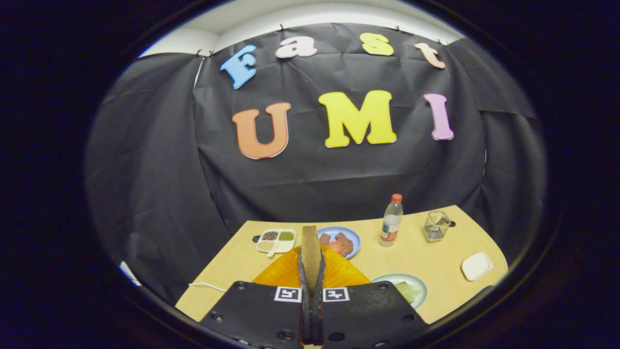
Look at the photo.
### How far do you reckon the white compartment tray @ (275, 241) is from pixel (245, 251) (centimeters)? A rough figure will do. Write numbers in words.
Fifteen centimetres.

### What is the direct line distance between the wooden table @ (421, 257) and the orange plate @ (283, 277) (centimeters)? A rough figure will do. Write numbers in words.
Fifty-five centimetres.

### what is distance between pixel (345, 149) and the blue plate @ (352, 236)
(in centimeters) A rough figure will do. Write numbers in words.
Forty-six centimetres.

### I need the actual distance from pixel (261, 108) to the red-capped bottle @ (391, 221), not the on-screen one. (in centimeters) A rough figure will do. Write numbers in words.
Eighty-three centimetres.

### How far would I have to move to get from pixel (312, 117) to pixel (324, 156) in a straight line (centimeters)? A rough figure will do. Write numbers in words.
Twenty-three centimetres.

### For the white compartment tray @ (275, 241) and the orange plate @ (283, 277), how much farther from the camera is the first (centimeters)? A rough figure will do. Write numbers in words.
Fifty centimetres.

